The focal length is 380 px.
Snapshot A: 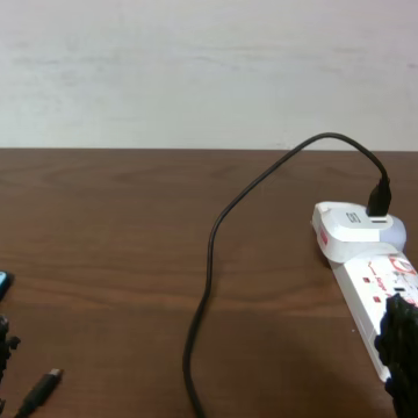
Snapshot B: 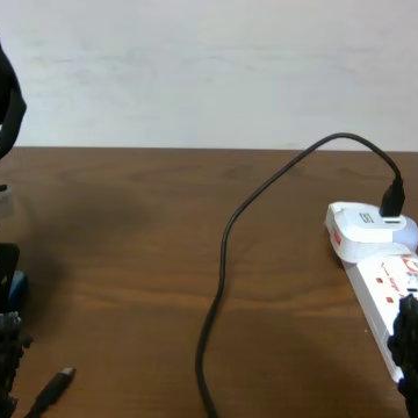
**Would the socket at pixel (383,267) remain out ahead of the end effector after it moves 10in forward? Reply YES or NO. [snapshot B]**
NO

